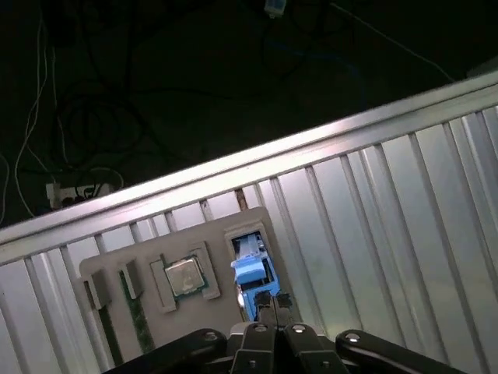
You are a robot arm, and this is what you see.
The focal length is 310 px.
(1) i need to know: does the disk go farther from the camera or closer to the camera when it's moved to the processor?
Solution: farther
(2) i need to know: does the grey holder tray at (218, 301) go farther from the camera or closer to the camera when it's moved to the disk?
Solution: closer
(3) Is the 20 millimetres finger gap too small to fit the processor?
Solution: yes
